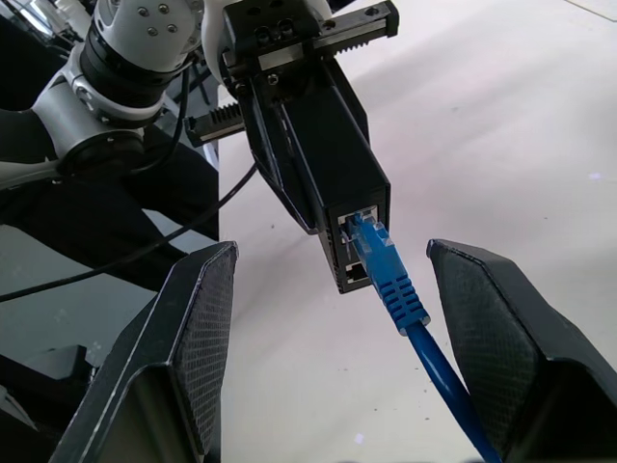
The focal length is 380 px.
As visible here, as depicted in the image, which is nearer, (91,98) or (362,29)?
(362,29)

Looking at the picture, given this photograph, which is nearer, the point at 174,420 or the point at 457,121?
the point at 174,420

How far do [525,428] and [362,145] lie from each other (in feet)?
0.258

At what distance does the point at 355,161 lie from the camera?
0.109 m

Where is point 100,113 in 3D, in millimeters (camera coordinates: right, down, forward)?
(-133, -78, 248)

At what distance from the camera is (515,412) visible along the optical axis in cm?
6.4

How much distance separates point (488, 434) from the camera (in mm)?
71

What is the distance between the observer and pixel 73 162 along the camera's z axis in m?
0.259

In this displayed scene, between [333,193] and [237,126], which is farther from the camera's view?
[237,126]

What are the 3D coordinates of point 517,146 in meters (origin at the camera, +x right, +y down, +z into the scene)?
(0.148, -0.059, 0.261)

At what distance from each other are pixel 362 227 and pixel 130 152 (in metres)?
0.228

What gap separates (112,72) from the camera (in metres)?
0.226

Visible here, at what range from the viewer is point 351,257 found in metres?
0.120

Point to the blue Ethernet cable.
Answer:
[390, 280]

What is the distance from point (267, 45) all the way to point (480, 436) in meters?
0.128

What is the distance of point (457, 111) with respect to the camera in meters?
0.308

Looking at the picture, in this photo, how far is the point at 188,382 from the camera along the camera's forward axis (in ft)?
0.203

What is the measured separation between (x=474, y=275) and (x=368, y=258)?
0.094 feet
